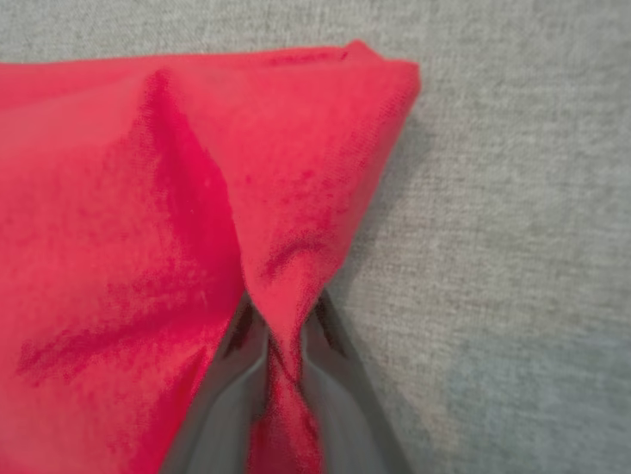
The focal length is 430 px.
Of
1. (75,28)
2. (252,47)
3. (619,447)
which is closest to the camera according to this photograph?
(619,447)

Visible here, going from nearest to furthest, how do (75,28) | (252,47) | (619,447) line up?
1. (619,447)
2. (252,47)
3. (75,28)

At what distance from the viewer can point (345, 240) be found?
8.5 centimetres

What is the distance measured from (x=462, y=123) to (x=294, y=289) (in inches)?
1.96

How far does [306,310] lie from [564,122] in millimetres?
63

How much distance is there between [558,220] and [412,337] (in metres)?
0.036

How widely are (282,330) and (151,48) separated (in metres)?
0.095

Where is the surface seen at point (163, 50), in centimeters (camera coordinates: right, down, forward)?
(-4.4, -5.4, 12.2)

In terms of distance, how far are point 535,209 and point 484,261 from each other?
14 mm

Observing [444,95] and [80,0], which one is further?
[80,0]

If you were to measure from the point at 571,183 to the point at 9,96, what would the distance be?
0.484 feet

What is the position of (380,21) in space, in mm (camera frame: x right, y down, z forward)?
(15, -51, 104)

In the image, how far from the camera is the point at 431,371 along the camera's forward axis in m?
0.088

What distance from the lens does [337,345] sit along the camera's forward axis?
81 millimetres

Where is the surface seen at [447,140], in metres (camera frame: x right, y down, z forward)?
(0.028, -0.020, 0.094)

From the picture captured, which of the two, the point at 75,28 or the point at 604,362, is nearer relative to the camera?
the point at 604,362

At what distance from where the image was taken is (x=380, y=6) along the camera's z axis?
0.105 meters

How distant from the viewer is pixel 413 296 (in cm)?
9.1

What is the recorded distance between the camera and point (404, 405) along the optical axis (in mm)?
88

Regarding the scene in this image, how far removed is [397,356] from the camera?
9.0 centimetres

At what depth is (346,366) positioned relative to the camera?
0.075 m

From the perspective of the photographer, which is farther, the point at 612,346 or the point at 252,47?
the point at 252,47

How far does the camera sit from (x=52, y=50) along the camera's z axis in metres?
0.138
